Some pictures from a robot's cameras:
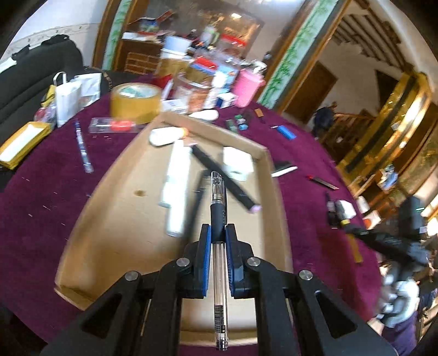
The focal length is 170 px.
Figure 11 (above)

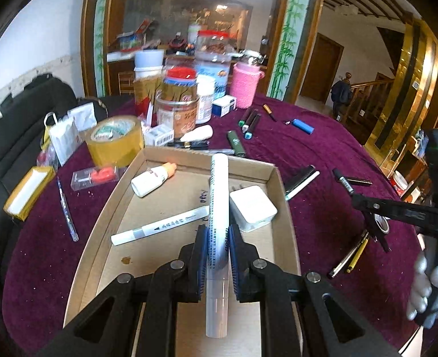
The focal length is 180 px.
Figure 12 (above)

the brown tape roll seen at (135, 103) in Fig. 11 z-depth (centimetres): 25
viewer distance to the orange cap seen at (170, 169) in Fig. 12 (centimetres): 25
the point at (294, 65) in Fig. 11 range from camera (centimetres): 109
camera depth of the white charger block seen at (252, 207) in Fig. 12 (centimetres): 21
